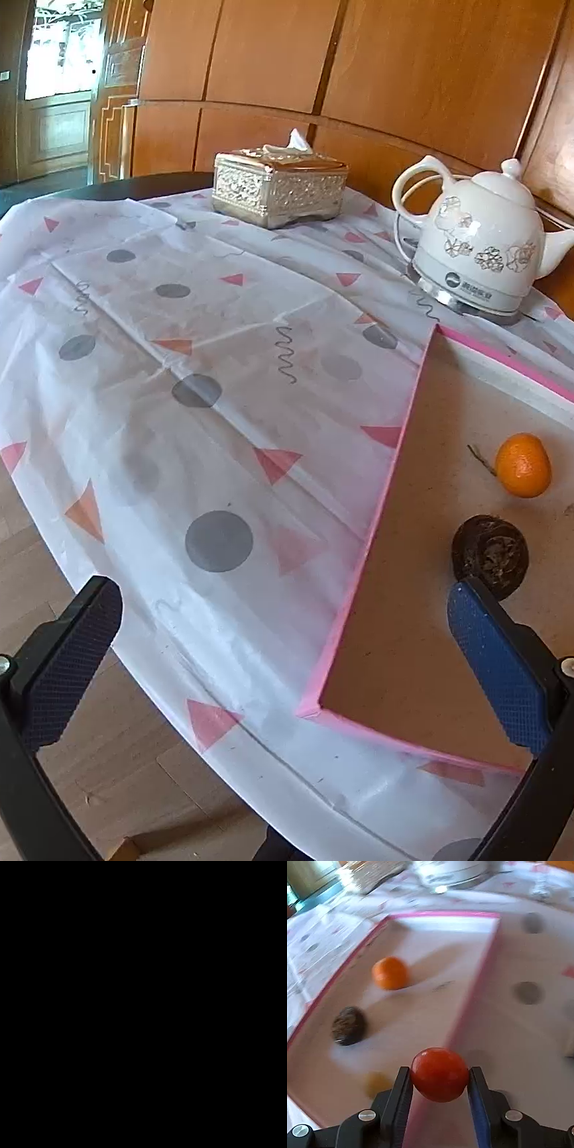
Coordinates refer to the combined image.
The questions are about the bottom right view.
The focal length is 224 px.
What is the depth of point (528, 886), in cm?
35.0
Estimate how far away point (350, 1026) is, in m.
0.22
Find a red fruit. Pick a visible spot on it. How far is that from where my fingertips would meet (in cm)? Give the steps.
Where the fingertips would meet: pixel (441, 1074), depth ≈ 12.9 cm
Red fruit: pixel (440, 1074), depth ≈ 10.5 cm
Ahead = object depth - fingertip depth = 10.5 - 12.9 = -2.4 cm
Right of the fingertips ≈ -0.1 cm
Down from the fingertips ≈ -0.7 cm
Distance = sqrt(ahead^2 + right^2 + down^2) = sqrt((-2.4)^2 + (-0.1)^2 + (-0.7)^2) = 2.5 cm
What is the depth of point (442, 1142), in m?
0.16
